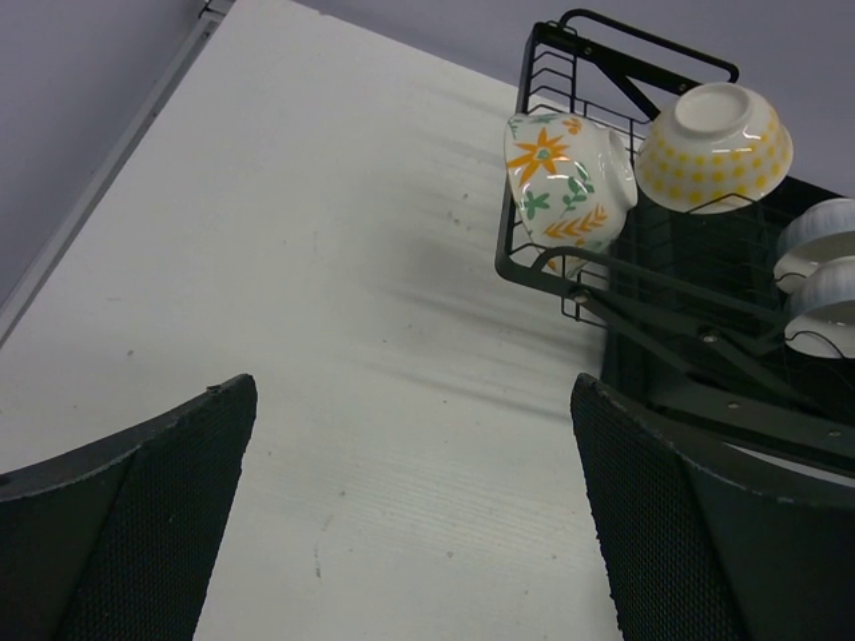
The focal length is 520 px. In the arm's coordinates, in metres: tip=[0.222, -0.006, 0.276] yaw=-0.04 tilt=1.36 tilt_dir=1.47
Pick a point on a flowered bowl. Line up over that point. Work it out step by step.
Flowered bowl: pixel (571, 176)
Going straight down, the gripper lands at: (325, 535)
Error right in the image ≈ 0.111 m
Error up in the image ≈ 0.179 m
Image right, in the arm's axes = (cos(yaw), sin(yaw)) = (cos(-0.04), sin(-0.04)) = (0.999, -0.040)
Image up, in the arm's axes = (-sin(yaw), cos(yaw)) = (0.040, 0.999)
Move = error right · image right + error up · image up = 0.111 · (0.999, -0.040) + 0.179 · (0.040, 0.999) = (0.118, 0.174) m
Goal = tip + move = (0.222, -0.006) + (0.118, 0.174) = (0.340, 0.168) m
Distance to move = √(0.118² + 0.174²) = 0.210 m
Lined up already (within 0.02 m)? 0.210 ≥ 0.02, so no
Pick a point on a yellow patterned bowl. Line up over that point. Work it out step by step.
Yellow patterned bowl: pixel (719, 143)
Going straight down, the gripper lands at: (325, 535)
Error right in the image ≈ 0.252 m
Error up in the image ≈ 0.258 m
Image right, in the arm's axes = (cos(yaw), sin(yaw)) = (cos(-0.04), sin(-0.04)) = (0.999, -0.040)
Image up, in the arm's axes = (-sin(yaw), cos(yaw)) = (0.040, 0.999)
Move = error right · image right + error up · image up = 0.252 · (0.999, -0.040) + 0.258 · (0.040, 0.999) = (0.262, 0.248) m
Goal = tip + move = (0.222, -0.006) + (0.262, 0.248) = (0.484, 0.242) m
Distance to move = √(0.262² + 0.248²) = 0.361 m
Lined up already (within 0.02 m)? 0.361 ≥ 0.02, so no
